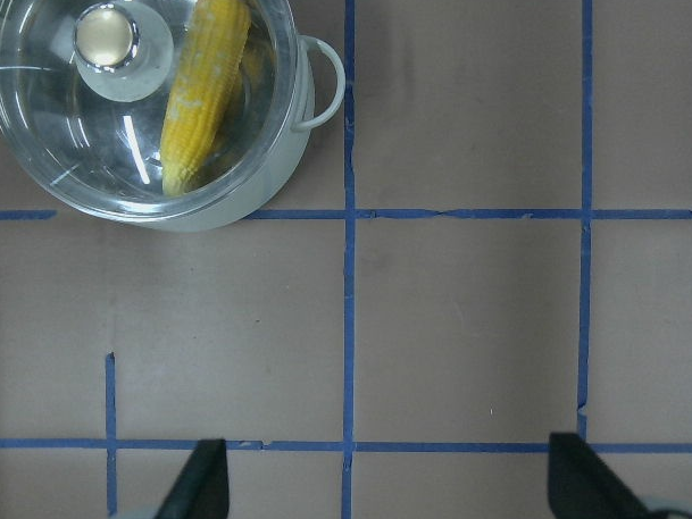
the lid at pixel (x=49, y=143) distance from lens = 42.2 cm
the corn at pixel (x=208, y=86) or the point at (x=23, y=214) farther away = The point at (x=23, y=214)
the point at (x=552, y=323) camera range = 53.1 cm
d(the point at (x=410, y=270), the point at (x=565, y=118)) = 21.5 cm
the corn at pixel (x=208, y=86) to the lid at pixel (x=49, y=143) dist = 13.5 cm
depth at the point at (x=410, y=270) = 53.2 cm
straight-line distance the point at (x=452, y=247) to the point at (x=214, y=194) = 24.8 cm
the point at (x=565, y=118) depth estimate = 52.3 cm
